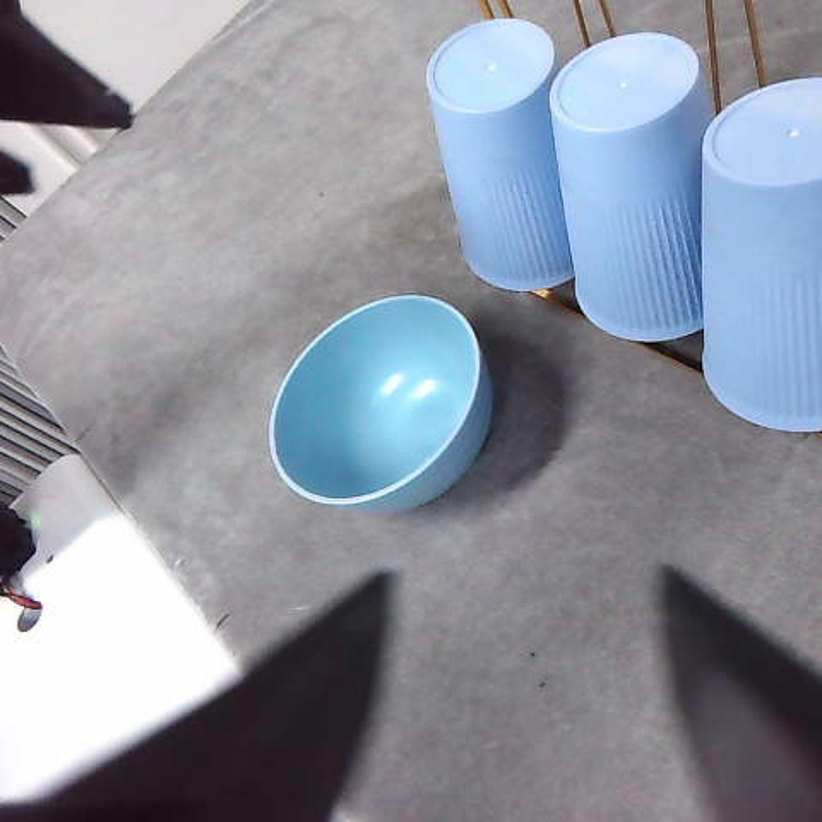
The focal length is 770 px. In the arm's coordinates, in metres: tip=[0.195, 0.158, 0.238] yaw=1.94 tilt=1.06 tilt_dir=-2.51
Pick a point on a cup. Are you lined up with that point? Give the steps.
Cup: at (809, 317)
Going straight down, the gripper lands at: (759, 810)
Error right in the image ≈ 0.056 m
Error up in the image ≈ 0.132 m
Image right, in the arm's axes = (cos(yaw), sin(yaw)) = (cos(1.94), sin(1.94)) = (-0.361, 0.933)
Image up, in the arm's axes = (-sin(yaw), cos(yaw)) = (-0.933, -0.361)
Move = error right × image right + error up × image up = 0.056 × (-0.361, 0.933) + 0.132 × (-0.933, -0.361) = (-0.143, 0.005) m
Target = tip + move = (0.195, 0.158) + (-0.143, 0.005) = (0.052, 0.163) m
Length of the move = √((-0.143)² + 0.005²) = 0.143 m
Lined up (within 0.02 m)? 0.143 ≥ 0.02, so no
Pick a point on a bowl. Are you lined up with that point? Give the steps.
Bowl: at (382, 406)
Going straight down, the gripper lands at: (759, 810)
Error right in the image ≈ -0.168 m
Error up in the image ≈ 0.208 m
Image right, in the arm's axes = (cos(yaw), sin(yaw)) = (cos(1.94), sin(1.94)) = (-0.361, 0.933)
Image up, in the arm's axes = (-sin(yaw), cos(yaw)) = (-0.933, -0.361)
Move = error right × image right + error up × image up = -0.168 × (-0.361, 0.933) + 0.208 × (-0.933, -0.361) = (-0.133, -0.232) m
Target = tip + move = (0.195, 0.158) + (-0.133, -0.232) = (0.062, -0.074) m
Length of the move = √((-0.133)² + (-0.232)²) = 0.267 m
Lined up (within 0.02 m)? 0.267 ≥ 0.02, so no
